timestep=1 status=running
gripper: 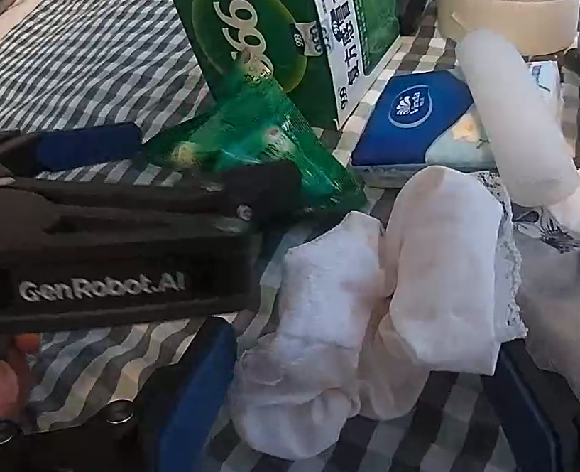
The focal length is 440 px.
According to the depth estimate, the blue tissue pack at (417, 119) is 15.0 cm from the camera.
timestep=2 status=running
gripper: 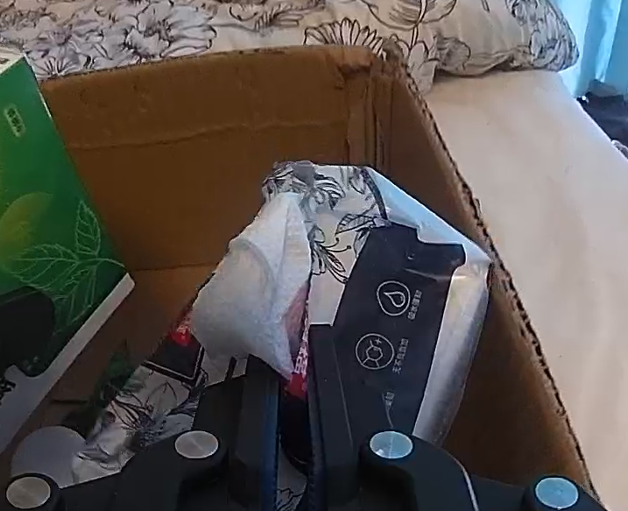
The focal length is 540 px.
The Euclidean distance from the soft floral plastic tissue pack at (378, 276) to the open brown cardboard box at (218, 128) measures 17.7 cm.
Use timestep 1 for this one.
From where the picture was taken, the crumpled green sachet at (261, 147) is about 15.2 cm away.
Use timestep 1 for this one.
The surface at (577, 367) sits 8.6 cm from the camera.
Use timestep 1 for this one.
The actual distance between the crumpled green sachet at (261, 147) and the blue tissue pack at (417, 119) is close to 5.7 cm.
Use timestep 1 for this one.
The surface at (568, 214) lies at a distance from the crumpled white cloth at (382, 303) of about 5.0 cm.
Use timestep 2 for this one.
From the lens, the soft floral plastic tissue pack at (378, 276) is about 13.9 cm away.
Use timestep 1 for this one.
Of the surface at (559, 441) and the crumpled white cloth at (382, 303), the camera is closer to the surface at (559, 441).
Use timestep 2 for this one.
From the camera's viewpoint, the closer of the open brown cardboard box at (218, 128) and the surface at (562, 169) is the open brown cardboard box at (218, 128).
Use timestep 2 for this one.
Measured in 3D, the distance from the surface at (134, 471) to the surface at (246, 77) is 22.9 cm.
